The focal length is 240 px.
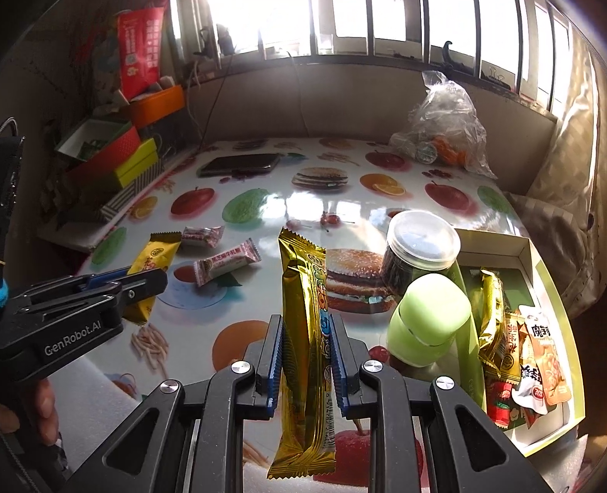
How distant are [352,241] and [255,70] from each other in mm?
547

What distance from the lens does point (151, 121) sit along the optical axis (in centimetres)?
46.1

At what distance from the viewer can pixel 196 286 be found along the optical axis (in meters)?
0.244

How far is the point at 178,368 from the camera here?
0.579ft

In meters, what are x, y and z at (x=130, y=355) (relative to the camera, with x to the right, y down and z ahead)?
(-0.184, 0.112, 0.182)

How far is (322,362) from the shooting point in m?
0.097

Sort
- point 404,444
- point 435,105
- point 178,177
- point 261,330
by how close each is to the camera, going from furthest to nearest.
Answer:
point 178,177
point 435,105
point 261,330
point 404,444

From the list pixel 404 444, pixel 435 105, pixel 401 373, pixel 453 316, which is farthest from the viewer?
pixel 435 105

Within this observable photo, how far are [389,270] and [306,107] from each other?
50.7 centimetres

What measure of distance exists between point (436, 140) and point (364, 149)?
16.2cm

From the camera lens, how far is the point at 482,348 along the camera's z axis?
0.422ft

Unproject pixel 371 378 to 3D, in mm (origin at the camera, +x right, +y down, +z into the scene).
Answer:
(23, 44, 69)

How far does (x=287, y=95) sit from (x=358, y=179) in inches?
13.43

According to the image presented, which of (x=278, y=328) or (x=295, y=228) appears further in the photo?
(x=295, y=228)

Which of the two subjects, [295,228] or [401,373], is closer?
[401,373]

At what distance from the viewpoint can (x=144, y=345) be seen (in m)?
0.192

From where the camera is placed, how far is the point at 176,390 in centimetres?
5.8

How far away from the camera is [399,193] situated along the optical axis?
34.8cm

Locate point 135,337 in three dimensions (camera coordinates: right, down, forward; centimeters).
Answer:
(-18.3, 9.7, 19.8)

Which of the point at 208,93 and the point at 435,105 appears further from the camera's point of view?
the point at 208,93

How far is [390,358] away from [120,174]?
591 mm

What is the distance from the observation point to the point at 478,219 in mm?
293

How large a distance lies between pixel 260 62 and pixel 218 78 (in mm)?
129
